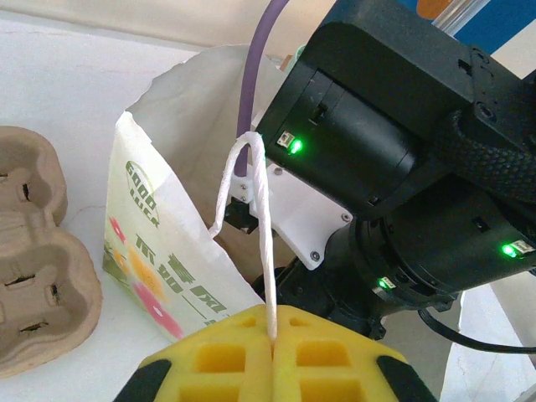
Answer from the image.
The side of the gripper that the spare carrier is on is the left.
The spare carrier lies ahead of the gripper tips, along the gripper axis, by 161 mm.
